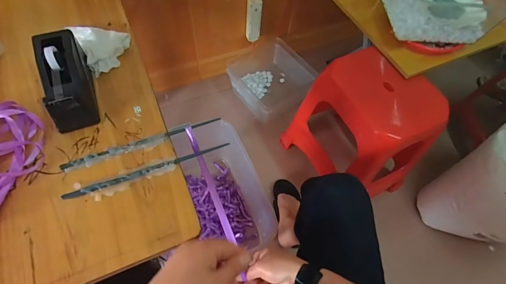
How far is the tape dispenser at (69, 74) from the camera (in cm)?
46.3
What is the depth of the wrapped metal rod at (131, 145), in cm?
45.2
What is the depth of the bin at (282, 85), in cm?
135.1
